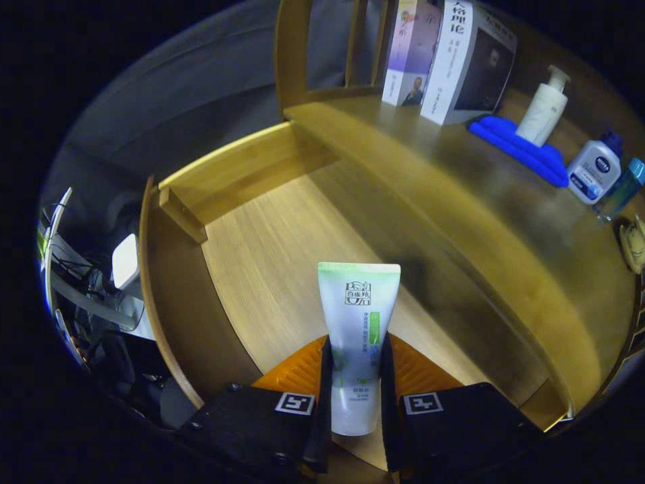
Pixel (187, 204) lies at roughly 21.5 centimeters from the camera.
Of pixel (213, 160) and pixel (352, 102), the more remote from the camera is pixel (352, 102).
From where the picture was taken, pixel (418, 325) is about 17.9 centimeters away.
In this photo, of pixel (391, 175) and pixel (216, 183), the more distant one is pixel (216, 183).
